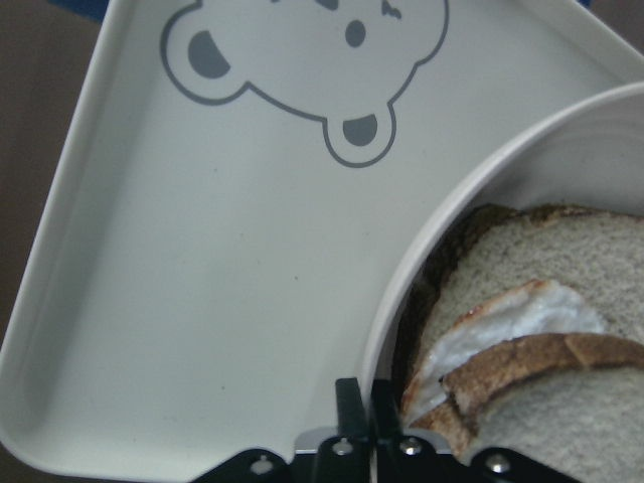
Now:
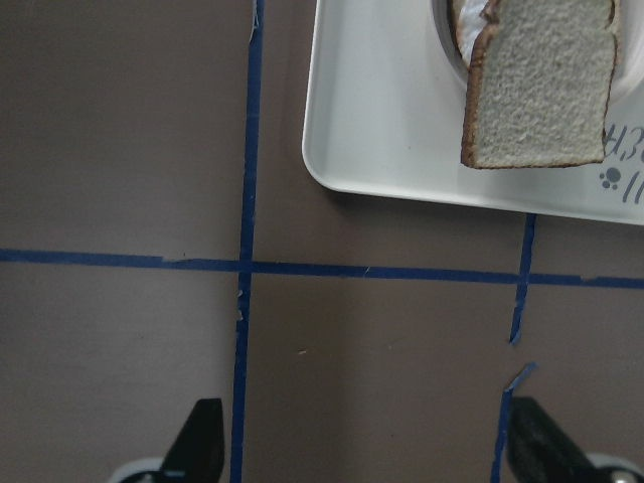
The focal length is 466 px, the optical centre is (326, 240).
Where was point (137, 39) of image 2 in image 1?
out of view
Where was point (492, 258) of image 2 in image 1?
out of view
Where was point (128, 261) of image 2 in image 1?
out of view
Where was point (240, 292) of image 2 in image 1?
out of view
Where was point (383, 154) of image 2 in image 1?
out of view
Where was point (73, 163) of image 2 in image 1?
out of view
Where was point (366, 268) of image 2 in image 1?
out of view
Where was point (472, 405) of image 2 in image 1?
out of view
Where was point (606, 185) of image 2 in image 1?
out of view
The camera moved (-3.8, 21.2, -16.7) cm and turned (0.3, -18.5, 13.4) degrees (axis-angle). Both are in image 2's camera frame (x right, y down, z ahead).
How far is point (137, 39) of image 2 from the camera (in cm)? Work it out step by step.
Match in image 1: out of view, so can't triangulate
Depth by eye ≈ 35.4 cm
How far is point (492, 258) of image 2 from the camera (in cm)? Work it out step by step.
Match in image 1: out of view, so can't triangulate
Depth by eye ≈ 40.6 cm
